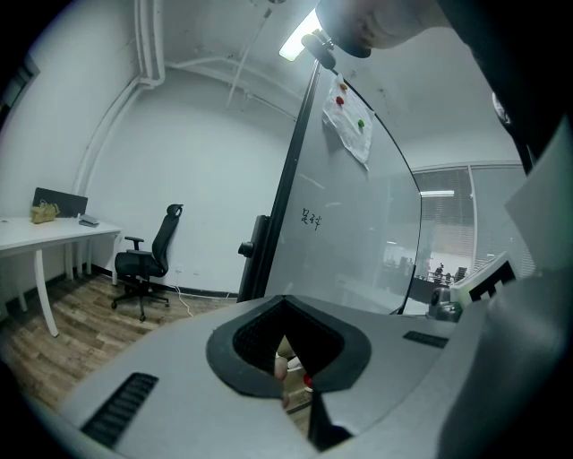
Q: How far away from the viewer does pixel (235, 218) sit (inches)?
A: 74.3 in
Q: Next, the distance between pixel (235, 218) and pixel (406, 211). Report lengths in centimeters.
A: 188.0 cm
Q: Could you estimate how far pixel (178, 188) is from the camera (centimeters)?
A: 146.3 cm
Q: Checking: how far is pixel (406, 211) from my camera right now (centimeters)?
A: 53.4 cm
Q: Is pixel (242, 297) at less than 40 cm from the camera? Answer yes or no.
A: yes
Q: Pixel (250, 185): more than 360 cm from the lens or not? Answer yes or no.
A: no
